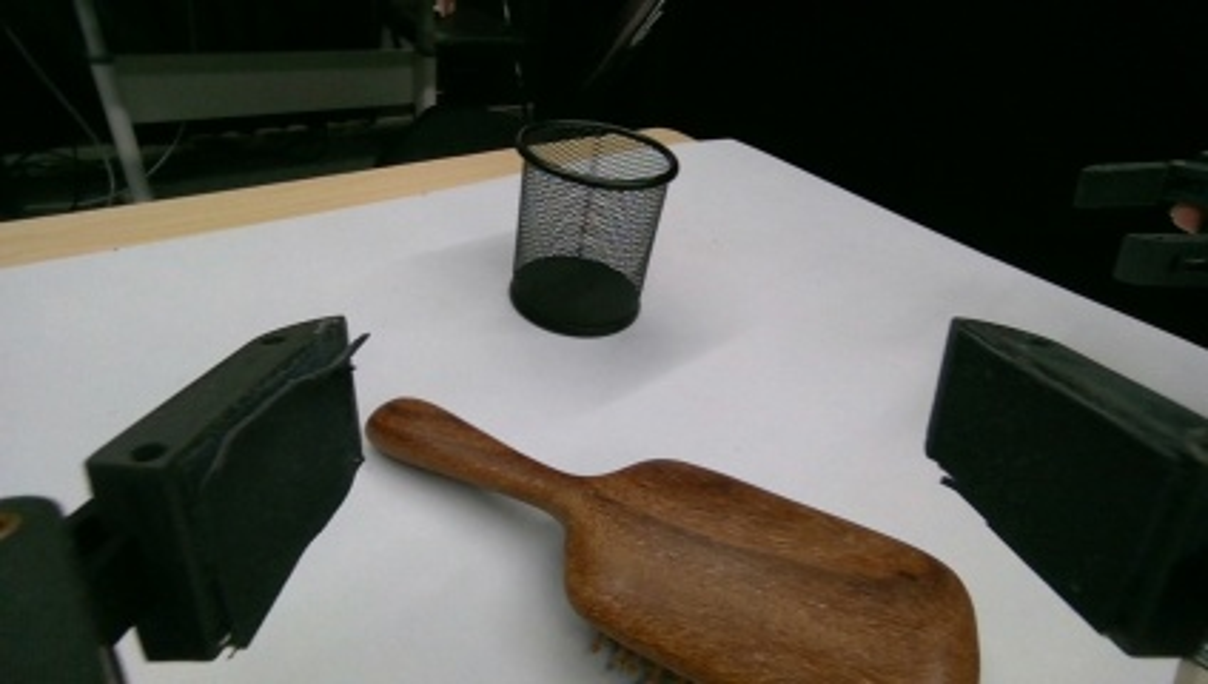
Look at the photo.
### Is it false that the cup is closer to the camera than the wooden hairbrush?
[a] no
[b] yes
b

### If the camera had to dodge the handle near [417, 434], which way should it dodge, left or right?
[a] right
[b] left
a

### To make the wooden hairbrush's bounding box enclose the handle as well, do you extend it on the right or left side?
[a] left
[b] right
a

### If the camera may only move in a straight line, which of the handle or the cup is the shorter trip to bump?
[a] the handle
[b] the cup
a

